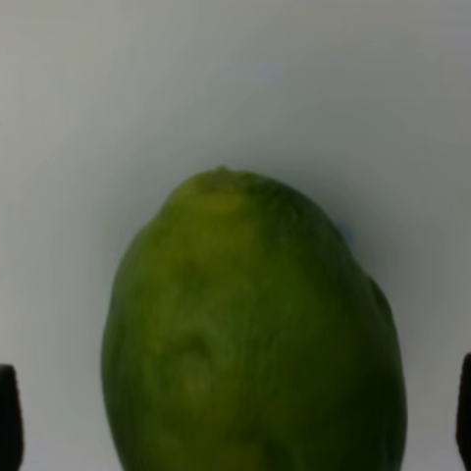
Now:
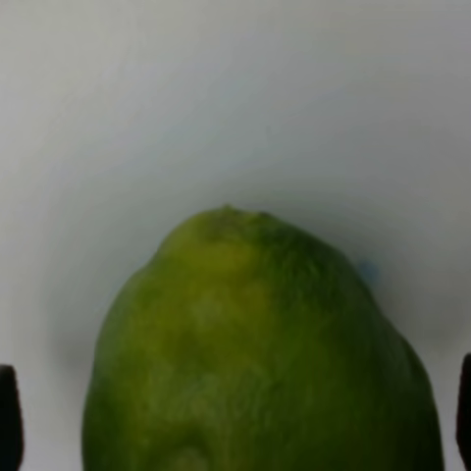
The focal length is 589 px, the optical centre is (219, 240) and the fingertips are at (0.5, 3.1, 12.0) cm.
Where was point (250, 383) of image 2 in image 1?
[241, 297]
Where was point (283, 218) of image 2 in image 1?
[268, 175]
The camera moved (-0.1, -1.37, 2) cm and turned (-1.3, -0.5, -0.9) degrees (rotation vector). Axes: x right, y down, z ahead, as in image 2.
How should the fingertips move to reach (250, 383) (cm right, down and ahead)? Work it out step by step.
Match in image 1: (241, 297)
Lens distortion: small
Corrected for the turn = (241, 297) rotated by (1.3, 0.5, 0.9) degrees = (245, 284)
Parallax in y = 284 − 383 = -99 px
Pixels from centre = 284 − 240 = 44 px
Depth = (focal length × move down − pixels from centre × move ahead) ÷ parallax = (589 × (-1.37) − 44 × 2) ÷ (-99) = (-806.93 − 88) ÷ (-99) = -894.93 ÷ (-99) = 9.0 cm
Right of the camera = (x − centre x) × depth ÷ focal length = (250 − 219) × 9.0 ÷ 589 = 0.5 cm
Down from the camera = (y − centre y) × depth ÷ focal length = (383 − 240) × 9.0 ÷ 589 = 2.2 cm
Offset = (right, down, depth) − fingertips = (0.5, 2.2, 9.0) − (0.5, 3.1, 12.0) = (0.0, -0.9, -3.0) cm
Between the fingers? no
